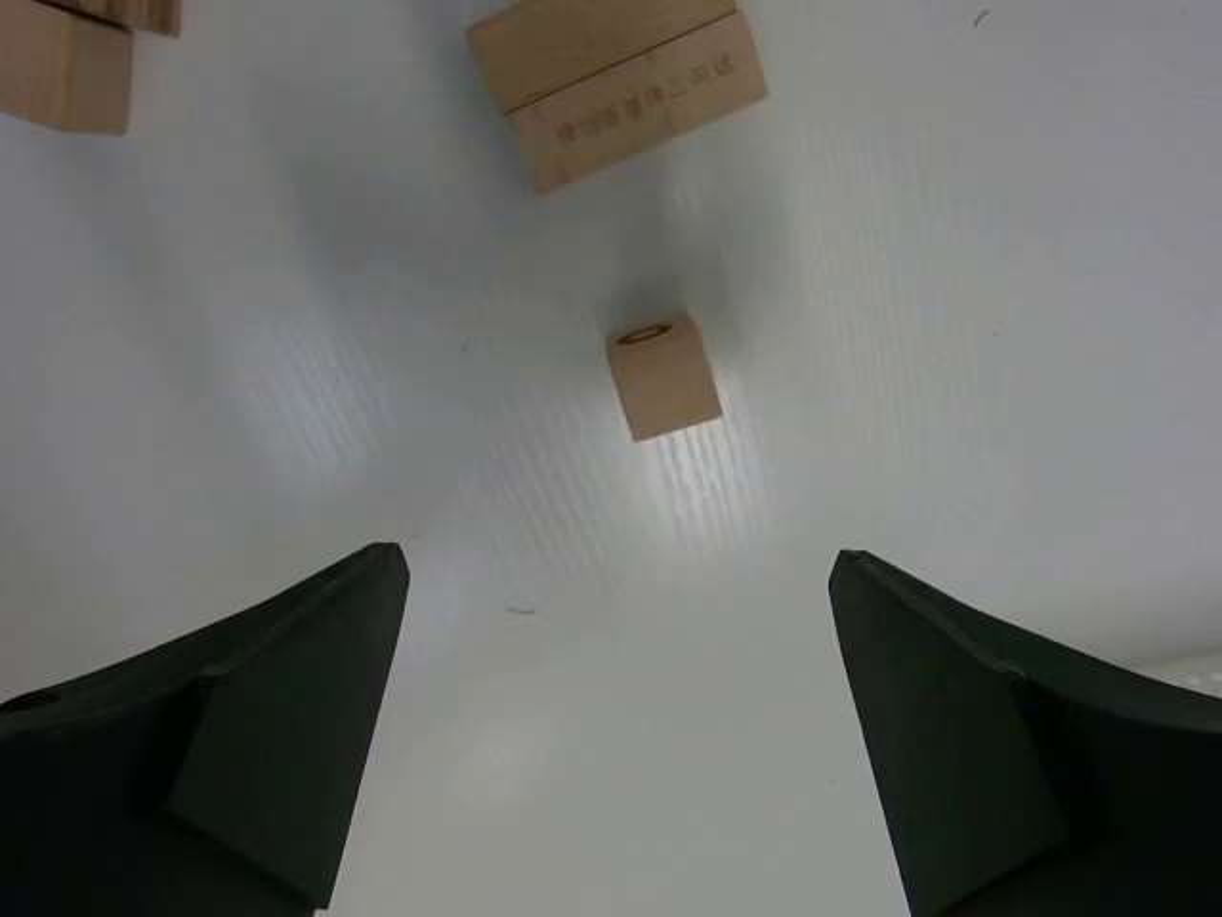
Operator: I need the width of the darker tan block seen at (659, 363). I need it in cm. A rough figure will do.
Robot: 3
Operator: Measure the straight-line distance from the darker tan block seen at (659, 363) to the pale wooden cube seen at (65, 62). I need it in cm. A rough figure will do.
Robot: 18
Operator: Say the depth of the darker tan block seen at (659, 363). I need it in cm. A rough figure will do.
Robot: 23
